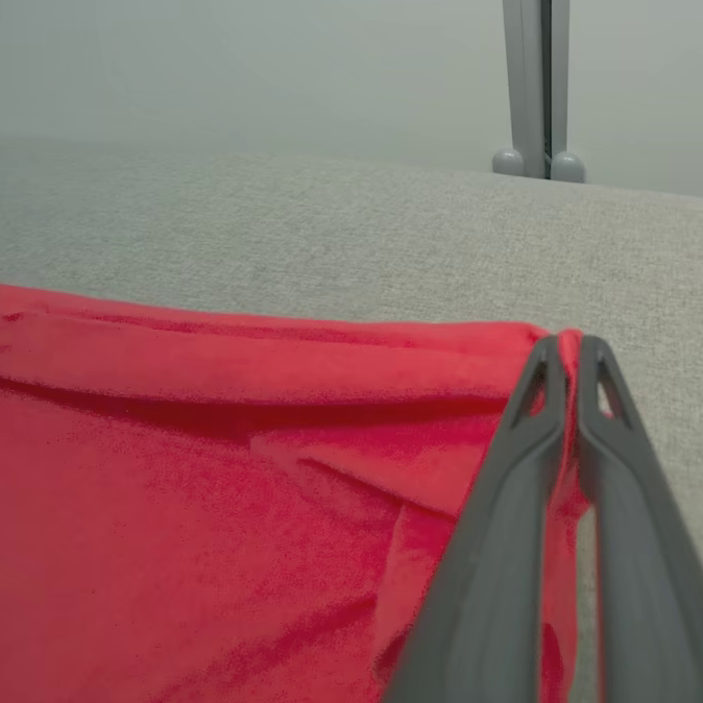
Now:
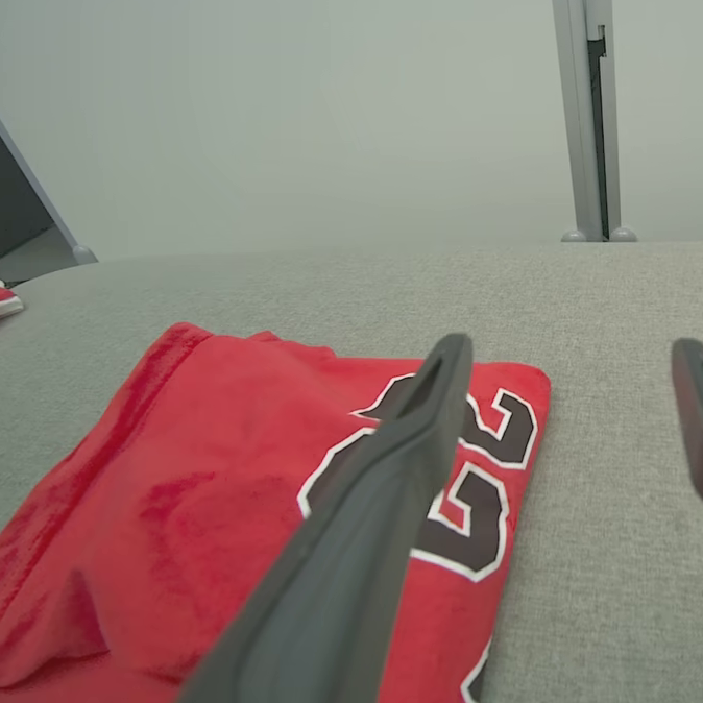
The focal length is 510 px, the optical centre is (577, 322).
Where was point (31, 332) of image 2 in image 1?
out of view
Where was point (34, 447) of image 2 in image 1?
out of view
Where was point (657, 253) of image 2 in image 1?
[573, 207]
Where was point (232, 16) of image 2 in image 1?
out of view
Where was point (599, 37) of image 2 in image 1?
out of view
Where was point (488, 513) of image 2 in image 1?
out of view
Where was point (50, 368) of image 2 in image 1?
out of view
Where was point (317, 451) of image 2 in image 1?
out of view
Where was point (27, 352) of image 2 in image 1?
out of view
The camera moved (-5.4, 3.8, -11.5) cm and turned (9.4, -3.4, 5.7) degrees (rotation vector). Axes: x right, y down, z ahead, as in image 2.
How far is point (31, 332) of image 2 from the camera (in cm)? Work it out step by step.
In image 1: out of view, so can't triangulate
Depth by eye ≈ 39.9 cm
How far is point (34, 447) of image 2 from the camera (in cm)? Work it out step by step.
In image 1: out of view, so can't triangulate
Depth by eye ≈ 27.3 cm
